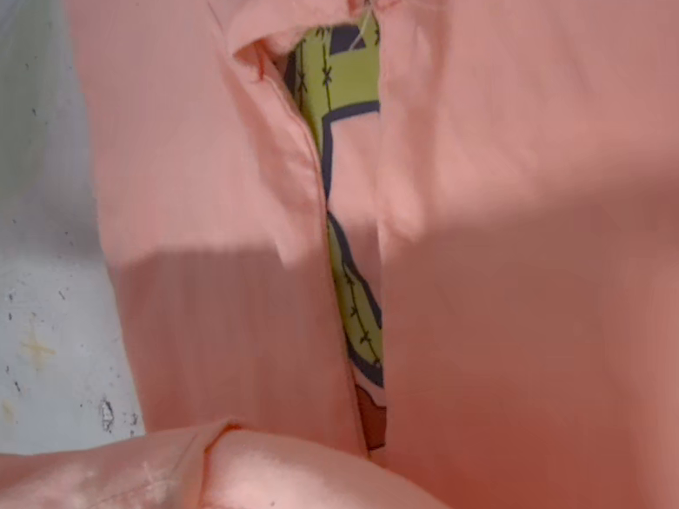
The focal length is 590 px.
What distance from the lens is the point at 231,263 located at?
0.247 metres

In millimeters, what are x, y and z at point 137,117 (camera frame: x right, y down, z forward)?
(-74, -49, 275)

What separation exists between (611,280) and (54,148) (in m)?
0.266

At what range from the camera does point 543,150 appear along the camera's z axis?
0.521ft

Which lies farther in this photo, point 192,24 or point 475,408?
point 192,24

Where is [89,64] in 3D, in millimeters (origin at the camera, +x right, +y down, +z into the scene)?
(-95, -70, 291)

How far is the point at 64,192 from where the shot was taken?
0.323 metres

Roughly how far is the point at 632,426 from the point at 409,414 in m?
0.074

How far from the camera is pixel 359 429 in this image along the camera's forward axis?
0.698 feet

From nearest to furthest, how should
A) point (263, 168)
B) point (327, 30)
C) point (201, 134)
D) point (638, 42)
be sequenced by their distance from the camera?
point (638, 42)
point (327, 30)
point (263, 168)
point (201, 134)

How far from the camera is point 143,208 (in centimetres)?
27.9

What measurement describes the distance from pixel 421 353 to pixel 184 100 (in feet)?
0.434

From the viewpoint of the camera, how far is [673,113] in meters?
0.136

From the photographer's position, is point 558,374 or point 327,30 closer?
point 558,374

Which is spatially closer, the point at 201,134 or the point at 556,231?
the point at 556,231

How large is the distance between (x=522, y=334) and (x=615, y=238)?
38 millimetres

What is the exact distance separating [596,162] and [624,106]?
15 millimetres

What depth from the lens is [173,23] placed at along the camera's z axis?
0.827 feet

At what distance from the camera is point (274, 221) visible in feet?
0.748

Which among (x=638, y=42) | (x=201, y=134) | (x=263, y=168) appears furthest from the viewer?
(x=201, y=134)

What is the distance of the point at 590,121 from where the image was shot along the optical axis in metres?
0.150

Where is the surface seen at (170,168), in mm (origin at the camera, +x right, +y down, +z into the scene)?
(-61, -29, 265)
